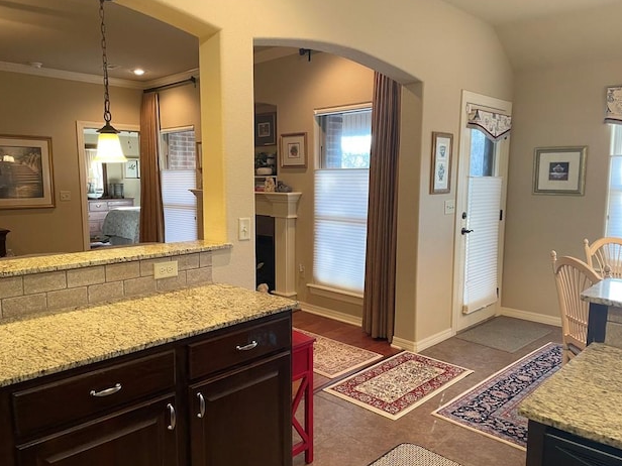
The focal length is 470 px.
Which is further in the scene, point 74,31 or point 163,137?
point 163,137

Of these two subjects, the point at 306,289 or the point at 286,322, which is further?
the point at 306,289

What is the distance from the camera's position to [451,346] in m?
4.01

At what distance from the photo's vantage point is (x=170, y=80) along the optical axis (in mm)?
6309

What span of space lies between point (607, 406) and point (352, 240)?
346 cm

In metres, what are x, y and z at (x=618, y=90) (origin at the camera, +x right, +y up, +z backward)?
(2.70, 1.25, -4.08)

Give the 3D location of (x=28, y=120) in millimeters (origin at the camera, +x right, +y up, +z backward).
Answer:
(-3463, 1381, -5734)

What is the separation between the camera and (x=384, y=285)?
4071 millimetres

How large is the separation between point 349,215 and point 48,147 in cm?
403

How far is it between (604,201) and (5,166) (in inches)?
256

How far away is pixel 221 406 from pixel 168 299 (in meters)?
0.54

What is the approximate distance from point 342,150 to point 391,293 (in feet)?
4.92

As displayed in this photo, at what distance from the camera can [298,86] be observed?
4.80 meters

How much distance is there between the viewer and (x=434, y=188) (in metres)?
3.80

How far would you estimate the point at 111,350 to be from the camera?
1.46 metres

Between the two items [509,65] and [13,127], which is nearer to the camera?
[509,65]

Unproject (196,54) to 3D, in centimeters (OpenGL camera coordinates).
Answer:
(-127, 197, -516)

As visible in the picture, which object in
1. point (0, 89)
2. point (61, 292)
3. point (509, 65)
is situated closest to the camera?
point (61, 292)

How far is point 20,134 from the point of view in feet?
18.6

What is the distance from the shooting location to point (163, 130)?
6.57 meters

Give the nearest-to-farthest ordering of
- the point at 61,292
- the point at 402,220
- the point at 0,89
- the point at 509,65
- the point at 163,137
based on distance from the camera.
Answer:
the point at 61,292, the point at 402,220, the point at 509,65, the point at 0,89, the point at 163,137

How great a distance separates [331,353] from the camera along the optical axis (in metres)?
3.85

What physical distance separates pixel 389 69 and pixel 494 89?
1585mm
